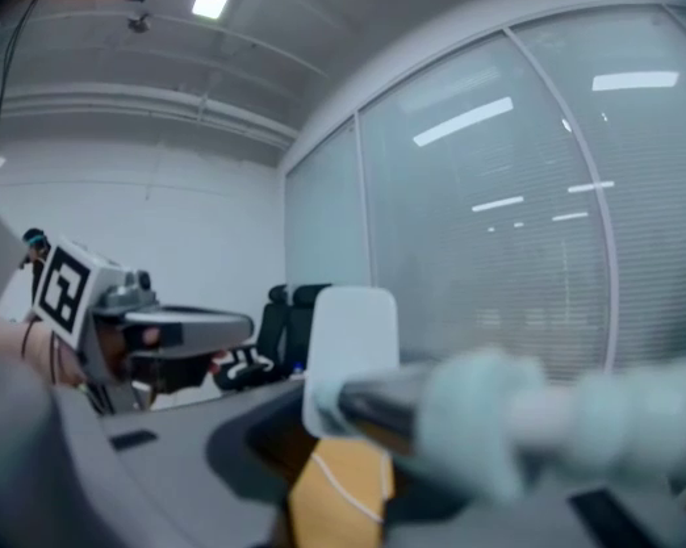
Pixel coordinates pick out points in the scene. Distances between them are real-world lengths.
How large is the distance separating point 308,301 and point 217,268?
107.0 cm

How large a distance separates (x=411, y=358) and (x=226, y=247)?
1.89m

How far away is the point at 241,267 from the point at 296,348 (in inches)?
42.75

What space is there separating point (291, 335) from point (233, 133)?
7.929 ft

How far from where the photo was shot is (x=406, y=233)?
37.72 inches

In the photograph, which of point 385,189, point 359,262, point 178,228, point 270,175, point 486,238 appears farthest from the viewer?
point 270,175

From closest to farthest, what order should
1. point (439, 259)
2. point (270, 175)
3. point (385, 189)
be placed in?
point (439, 259)
point (385, 189)
point (270, 175)

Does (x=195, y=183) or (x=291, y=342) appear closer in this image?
(x=291, y=342)

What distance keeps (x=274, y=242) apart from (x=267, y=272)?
341mm

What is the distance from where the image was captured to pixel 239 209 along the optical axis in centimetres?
193.3

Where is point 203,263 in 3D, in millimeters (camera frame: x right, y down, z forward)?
(-1335, -108, 1672)

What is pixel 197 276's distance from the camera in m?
1.63

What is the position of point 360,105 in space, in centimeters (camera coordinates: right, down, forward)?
(11.6, -120.2, 116.7)

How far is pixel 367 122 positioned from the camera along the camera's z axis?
45.51 inches

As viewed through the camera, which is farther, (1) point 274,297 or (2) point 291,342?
(1) point 274,297

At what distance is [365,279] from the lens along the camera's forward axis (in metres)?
1.17

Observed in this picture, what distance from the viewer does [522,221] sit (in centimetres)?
56.6

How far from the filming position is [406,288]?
95.7 cm

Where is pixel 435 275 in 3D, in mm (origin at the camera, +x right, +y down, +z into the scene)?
(420, 4, 843)

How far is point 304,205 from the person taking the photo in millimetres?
1726

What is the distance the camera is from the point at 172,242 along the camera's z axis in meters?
1.52

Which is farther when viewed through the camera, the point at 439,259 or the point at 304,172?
the point at 304,172

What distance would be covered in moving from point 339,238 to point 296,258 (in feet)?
2.06
